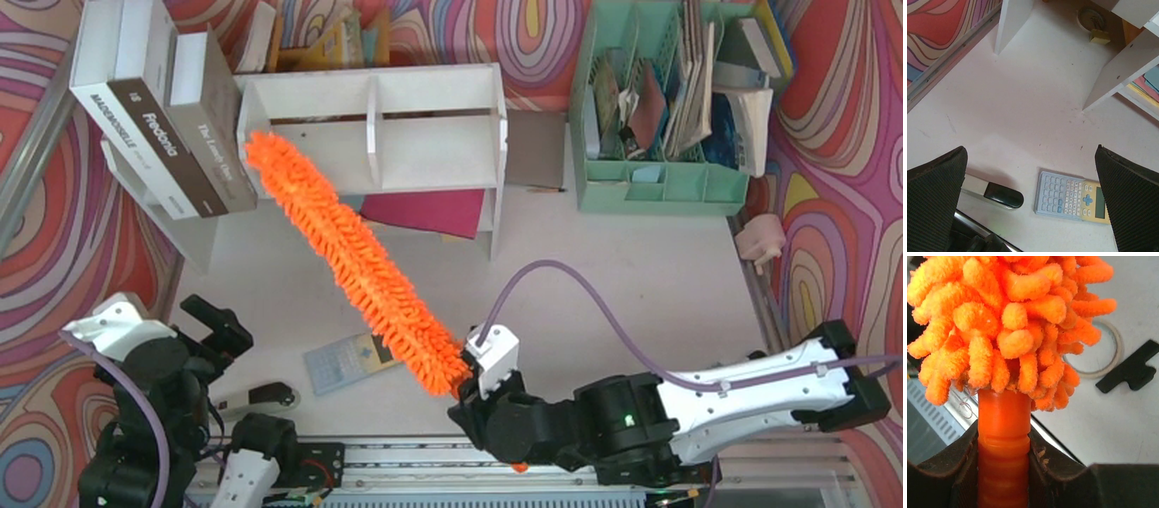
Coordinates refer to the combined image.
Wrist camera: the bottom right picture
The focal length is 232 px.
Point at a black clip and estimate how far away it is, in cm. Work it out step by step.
Pixel: (1130, 366)
Edges: (1124, 360), (1144, 385)
Size in the image = √((1144 - 1124)² + (385 - 360)²) = 32 px
Real size ≈ 4.4 cm
Depth = focal length · real size / size in the image = 232 · 4.4 / 32 = 31.9 cm
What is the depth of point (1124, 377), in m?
0.32
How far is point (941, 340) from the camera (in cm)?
8.9
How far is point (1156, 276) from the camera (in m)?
0.34
